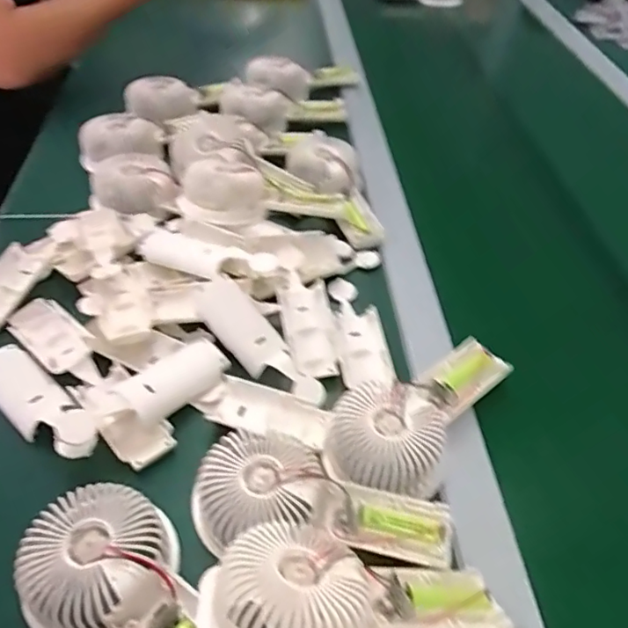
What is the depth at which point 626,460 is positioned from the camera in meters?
0.51

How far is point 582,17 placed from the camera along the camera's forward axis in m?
1.05

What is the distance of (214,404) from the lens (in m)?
0.42

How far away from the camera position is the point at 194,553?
1.150ft

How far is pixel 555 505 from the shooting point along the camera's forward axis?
0.52m

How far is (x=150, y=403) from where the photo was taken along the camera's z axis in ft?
1.31

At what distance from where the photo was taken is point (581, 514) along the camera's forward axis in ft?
1.68

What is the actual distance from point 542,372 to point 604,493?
4.97 inches

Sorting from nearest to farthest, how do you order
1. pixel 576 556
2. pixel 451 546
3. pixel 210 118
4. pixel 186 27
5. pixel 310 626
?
pixel 310 626
pixel 451 546
pixel 576 556
pixel 210 118
pixel 186 27

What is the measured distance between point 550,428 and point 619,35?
869mm

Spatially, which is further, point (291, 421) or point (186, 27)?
point (186, 27)

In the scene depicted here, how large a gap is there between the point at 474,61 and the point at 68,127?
1035 mm

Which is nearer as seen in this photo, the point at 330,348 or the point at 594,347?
the point at 330,348

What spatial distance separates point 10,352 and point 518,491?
475 millimetres

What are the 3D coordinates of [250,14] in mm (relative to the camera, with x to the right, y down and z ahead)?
(-123, -580, 1063)

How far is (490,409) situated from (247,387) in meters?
0.28

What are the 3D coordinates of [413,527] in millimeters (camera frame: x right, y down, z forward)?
(63, 134, 345)

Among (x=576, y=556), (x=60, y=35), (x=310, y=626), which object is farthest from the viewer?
(x=60, y=35)

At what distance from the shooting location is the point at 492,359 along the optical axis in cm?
44.1

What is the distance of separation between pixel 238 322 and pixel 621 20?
1051 millimetres

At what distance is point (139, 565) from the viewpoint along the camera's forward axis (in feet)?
1.01

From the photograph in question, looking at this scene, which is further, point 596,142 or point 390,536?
point 596,142

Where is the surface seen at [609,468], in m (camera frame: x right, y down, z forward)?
(0.276, 0.144, 0.511)
